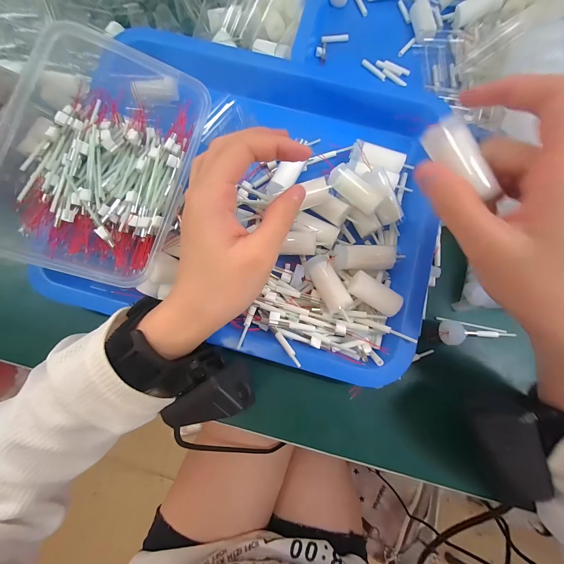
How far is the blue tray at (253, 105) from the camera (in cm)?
23.4
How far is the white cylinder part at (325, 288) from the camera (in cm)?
21.8
